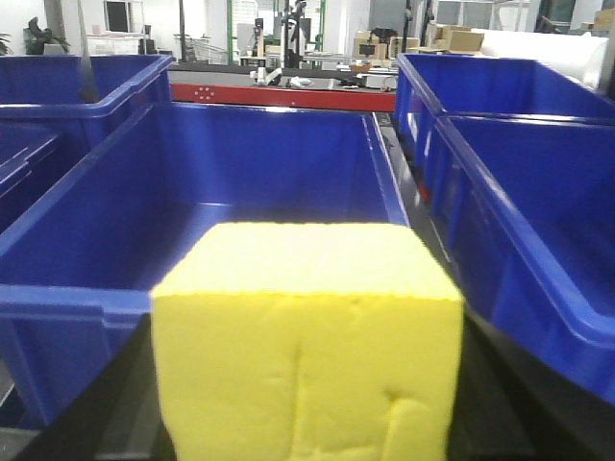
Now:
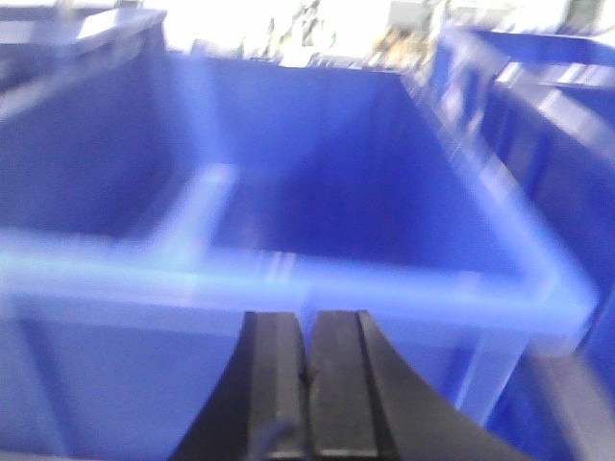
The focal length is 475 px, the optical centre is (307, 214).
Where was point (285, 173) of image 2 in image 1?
[272, 199]
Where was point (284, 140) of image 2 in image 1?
[270, 173]
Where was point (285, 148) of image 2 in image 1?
[271, 179]
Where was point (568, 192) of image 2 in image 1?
[478, 219]
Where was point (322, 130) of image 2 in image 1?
[300, 164]
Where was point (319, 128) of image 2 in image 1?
[297, 163]
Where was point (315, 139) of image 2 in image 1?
[295, 172]
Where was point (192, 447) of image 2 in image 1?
on the gripper
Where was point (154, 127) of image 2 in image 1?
[163, 168]
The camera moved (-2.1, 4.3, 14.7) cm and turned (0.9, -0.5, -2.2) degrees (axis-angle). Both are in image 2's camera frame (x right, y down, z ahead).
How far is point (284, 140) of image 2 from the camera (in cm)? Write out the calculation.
Same point in image 1: (270, 173)
Lens distortion: small
Without the rotation = (270, 173) rotated by (-0.9, 0.5, 2.2) degrees = (276, 179)
Shift in y = 179 - 140 = 39 px
Pixels from centre = 179 - 214 = -35 px
Depth = (focal length * move down - pixels from centre * move ahead) / shift = (475 * 4.3 - (-35) * 14.7) / 39 = (2042.5 - (-514.5)) / 39 = 2557 / 39 = 65.6 cm
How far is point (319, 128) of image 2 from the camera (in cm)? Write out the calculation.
Same point in image 1: (297, 163)
Lens distortion: small
Without the rotation = (297, 163) rotated by (-0.9, 0.5, 2.2) degrees = (303, 170)
Shift in y = 170 - 128 = 42 px
Pixels from centre = 170 - 214 = -44 px
Depth = (focal length * move down - pixels from centre * move ahead) / shift = (475 * 4.3 - (-44) * 14.7) / 42 = (2042.5 - (-646.8)) / 42 = 2689.3 / 42 = 64.0 cm
